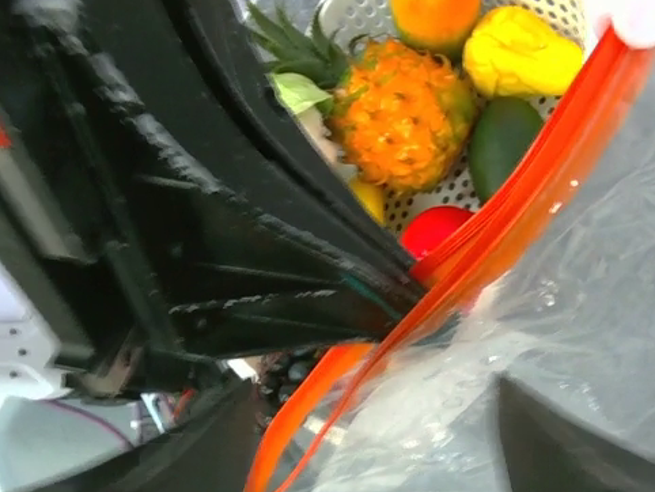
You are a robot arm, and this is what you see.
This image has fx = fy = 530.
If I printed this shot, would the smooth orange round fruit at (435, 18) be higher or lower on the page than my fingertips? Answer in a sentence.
In the shot, the smooth orange round fruit at (435, 18) appears higher than the fingertips.
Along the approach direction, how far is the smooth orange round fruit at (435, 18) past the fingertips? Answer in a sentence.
Along where the gripper points, the separation between its tips and the smooth orange round fruit at (435, 18) is 12.0in.
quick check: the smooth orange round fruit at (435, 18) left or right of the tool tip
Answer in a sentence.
The side of the gripper that the smooth orange round fruit at (435, 18) is on is the right.
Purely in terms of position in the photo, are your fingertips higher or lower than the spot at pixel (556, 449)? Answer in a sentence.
In the photo, the fingertips appear higher than the spot at pixel (556, 449).
